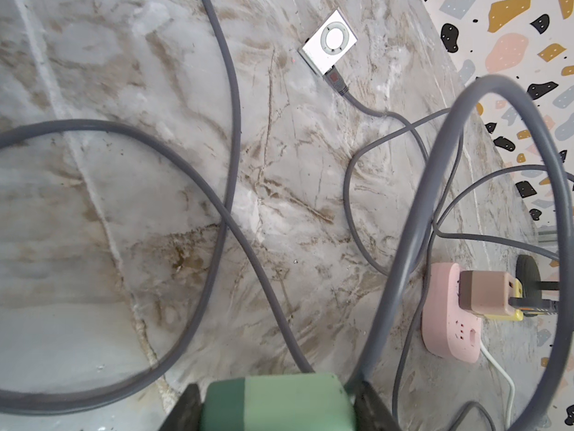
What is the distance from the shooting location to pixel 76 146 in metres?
0.147

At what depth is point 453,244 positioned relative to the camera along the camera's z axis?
0.435 metres

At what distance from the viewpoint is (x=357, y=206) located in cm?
29.6

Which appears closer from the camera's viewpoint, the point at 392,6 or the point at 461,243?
the point at 392,6

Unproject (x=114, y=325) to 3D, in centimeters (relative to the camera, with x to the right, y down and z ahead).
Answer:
(-8.5, 5.0, 14.8)

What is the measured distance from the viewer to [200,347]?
0.580ft

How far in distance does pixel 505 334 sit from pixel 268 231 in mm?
527

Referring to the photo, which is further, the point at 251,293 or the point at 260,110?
the point at 260,110

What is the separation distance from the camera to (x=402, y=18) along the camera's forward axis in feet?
1.342

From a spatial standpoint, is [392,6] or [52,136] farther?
[392,6]

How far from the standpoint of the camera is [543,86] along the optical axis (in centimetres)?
53.6

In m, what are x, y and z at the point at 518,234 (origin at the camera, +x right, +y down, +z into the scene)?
(0.469, 0.037, 0.654)

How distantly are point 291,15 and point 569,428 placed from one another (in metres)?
0.832

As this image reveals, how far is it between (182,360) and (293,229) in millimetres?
113

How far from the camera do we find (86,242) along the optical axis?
14.5 cm

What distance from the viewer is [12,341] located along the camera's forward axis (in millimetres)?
123

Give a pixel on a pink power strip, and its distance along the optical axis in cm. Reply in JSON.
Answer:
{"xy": [452, 319], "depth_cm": 33.4}

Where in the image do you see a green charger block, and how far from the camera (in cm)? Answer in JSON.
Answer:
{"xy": [278, 425], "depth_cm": 7.0}

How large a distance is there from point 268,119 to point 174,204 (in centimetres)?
9.8
